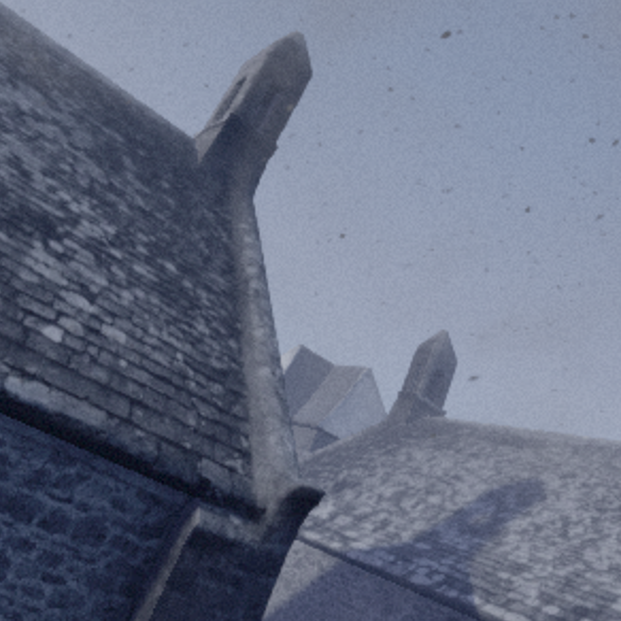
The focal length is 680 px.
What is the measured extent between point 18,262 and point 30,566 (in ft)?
10.6

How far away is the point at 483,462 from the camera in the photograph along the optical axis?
23887mm

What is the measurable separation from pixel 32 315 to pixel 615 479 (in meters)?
17.9

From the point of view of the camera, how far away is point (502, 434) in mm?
26068

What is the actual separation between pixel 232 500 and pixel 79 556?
1586 mm

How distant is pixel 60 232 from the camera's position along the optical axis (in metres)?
9.28

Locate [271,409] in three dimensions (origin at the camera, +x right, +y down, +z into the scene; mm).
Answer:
(-464, 1211, 9409)

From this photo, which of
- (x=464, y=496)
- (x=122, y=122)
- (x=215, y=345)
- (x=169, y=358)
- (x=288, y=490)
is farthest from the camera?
(x=464, y=496)

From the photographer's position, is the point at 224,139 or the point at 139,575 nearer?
the point at 139,575

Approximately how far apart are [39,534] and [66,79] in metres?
8.64

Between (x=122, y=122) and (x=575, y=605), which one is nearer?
(x=122, y=122)

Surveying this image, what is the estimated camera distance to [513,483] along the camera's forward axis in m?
21.6

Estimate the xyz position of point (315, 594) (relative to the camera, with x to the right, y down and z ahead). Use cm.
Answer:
(30, 774, 2092)

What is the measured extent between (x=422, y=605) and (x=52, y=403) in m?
13.1

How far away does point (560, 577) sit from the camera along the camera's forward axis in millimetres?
16279

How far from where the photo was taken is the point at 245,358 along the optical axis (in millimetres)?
10214

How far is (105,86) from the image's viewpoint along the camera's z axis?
13777 mm

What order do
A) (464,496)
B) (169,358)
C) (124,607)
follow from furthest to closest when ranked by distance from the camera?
(464,496) → (169,358) → (124,607)

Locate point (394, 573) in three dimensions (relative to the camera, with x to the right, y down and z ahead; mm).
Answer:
(2263, 6477, 18594)

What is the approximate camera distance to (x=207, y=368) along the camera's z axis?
9.49 metres

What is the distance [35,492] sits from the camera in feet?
23.9

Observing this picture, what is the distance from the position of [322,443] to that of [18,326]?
29.1 m

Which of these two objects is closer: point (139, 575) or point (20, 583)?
point (20, 583)
